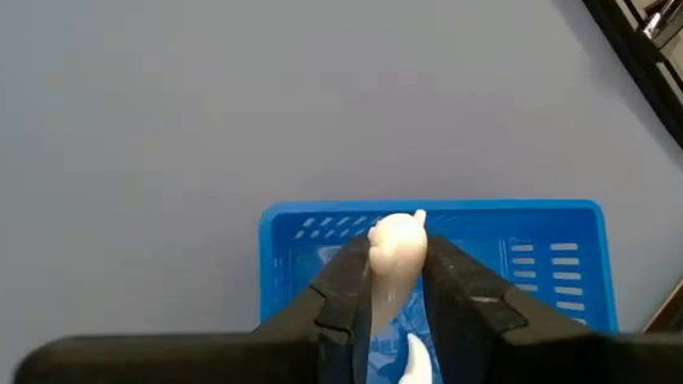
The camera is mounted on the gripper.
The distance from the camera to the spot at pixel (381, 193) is 210mm.
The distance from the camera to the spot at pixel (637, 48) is 263mm.
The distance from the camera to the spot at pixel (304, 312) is 65mm.
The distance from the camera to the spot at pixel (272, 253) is 137mm.
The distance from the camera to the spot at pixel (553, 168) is 242mm.
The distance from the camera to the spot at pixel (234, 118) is 198mm.
